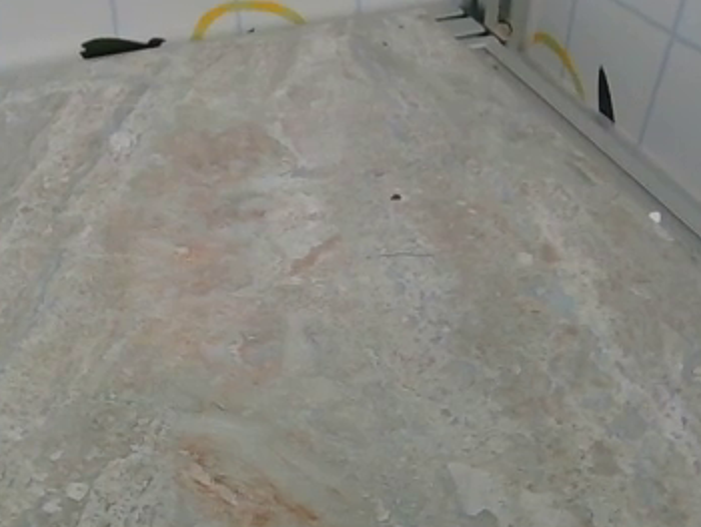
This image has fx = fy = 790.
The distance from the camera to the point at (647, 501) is 21.3 centimetres.
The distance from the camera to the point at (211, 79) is 40.6 centimetres.
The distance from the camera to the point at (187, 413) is 23.7 centimetres.
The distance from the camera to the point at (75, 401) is 24.0 centimetres.
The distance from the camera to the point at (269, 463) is 22.3 centimetres.
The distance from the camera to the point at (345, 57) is 42.5 centimetres.
